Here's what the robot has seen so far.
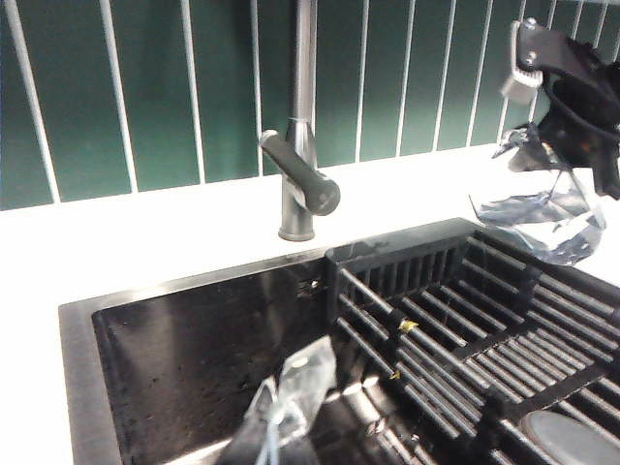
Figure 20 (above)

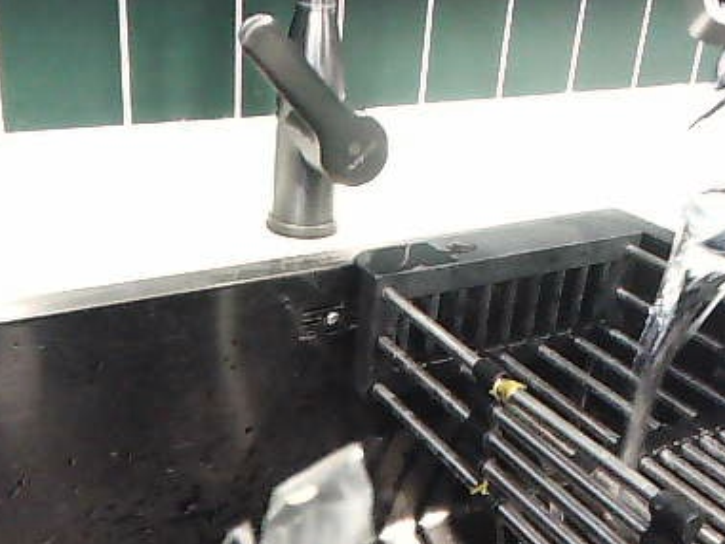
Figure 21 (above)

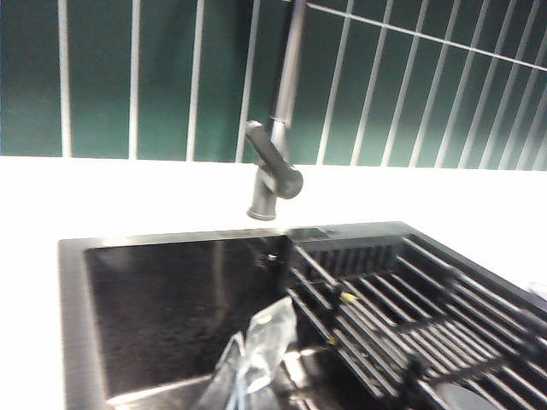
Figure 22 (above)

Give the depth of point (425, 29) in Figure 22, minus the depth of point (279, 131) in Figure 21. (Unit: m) 0.147
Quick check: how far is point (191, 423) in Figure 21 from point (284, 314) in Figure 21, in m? 0.079
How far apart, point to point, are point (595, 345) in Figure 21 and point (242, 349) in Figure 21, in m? 0.246
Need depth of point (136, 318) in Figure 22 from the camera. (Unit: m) 0.448
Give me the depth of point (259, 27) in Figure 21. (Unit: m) 0.421
